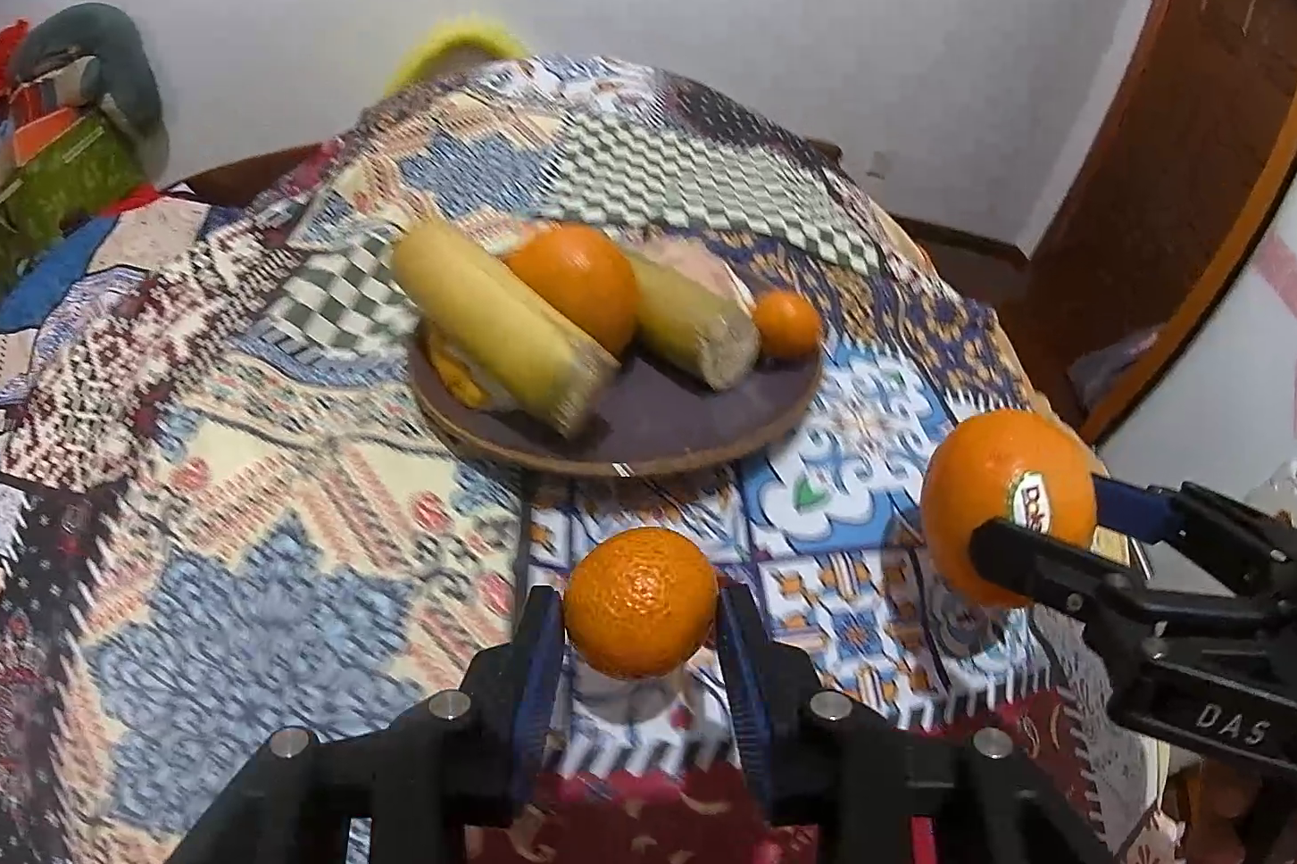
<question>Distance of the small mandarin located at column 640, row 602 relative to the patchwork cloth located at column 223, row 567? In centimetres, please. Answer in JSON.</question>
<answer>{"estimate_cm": 15.9}</answer>
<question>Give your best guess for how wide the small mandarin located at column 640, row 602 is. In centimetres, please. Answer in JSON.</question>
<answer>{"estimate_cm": 3.5}</answer>
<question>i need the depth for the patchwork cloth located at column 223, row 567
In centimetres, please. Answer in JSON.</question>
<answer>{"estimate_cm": 15.4}</answer>
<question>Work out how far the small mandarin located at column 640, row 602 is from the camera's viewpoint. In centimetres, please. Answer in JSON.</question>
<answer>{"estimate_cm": 10.8}</answer>
